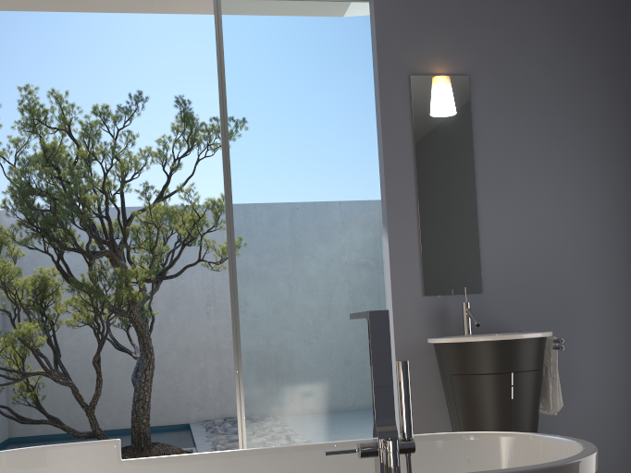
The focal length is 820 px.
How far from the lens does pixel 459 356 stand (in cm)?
405

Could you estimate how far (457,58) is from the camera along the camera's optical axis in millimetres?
4868

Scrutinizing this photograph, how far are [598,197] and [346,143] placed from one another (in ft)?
5.08

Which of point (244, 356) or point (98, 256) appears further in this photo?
point (98, 256)

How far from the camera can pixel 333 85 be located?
483cm

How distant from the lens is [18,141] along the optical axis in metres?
6.63

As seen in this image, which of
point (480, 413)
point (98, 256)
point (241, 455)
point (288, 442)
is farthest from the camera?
point (98, 256)

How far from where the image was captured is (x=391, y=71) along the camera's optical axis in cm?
478

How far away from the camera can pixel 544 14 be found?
500cm

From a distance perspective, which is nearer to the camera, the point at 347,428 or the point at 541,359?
the point at 541,359

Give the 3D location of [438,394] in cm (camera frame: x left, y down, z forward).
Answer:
(-70, 90, 459)

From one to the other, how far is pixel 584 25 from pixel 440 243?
63.7 inches

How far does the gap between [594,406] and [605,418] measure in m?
0.10

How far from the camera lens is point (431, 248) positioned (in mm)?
4683

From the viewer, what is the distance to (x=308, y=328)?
182 inches

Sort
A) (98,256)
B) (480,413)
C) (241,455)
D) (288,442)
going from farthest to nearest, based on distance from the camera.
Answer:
1. (98,256)
2. (288,442)
3. (480,413)
4. (241,455)

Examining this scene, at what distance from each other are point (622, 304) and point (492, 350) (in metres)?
1.33

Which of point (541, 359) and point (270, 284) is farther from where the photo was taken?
point (270, 284)

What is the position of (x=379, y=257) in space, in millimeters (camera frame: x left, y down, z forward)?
(-373, 123, 4754)

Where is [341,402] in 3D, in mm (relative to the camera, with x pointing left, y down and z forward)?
(-151, 947, 4604)

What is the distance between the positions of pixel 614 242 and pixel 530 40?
4.28 ft

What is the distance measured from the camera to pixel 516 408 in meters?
3.99

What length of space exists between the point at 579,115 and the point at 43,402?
7428mm
